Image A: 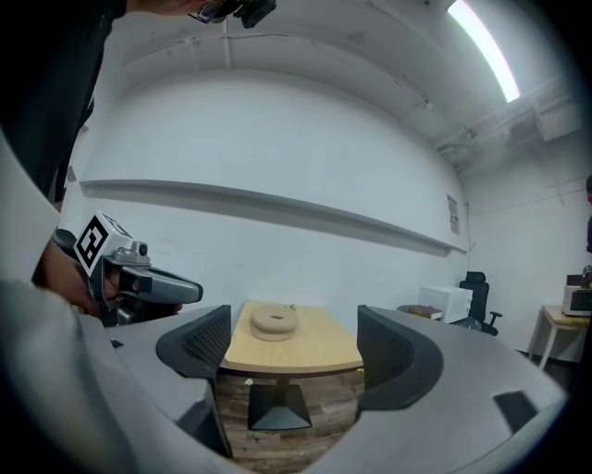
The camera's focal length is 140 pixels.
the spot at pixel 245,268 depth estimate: 37.9 inches
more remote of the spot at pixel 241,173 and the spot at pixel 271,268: the spot at pixel 271,268
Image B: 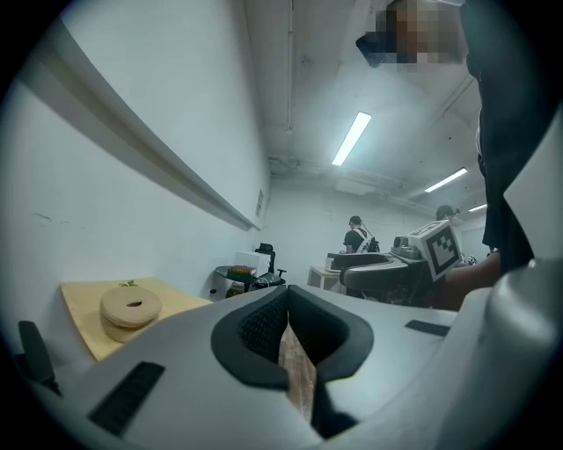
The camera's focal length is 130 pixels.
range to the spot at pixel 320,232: 134.1 inches
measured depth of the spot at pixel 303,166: 119.7 inches
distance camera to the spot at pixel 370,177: 117.5 inches
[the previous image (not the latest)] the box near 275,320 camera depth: 21.9 inches
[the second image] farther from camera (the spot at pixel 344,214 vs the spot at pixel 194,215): the spot at pixel 344,214
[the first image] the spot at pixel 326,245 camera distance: 43.1 inches
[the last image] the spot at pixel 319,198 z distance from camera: 140.5 inches
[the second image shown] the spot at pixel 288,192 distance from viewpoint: 141.4 inches
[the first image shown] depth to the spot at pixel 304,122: 39.1 inches
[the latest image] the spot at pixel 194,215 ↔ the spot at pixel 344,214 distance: 137.0 inches
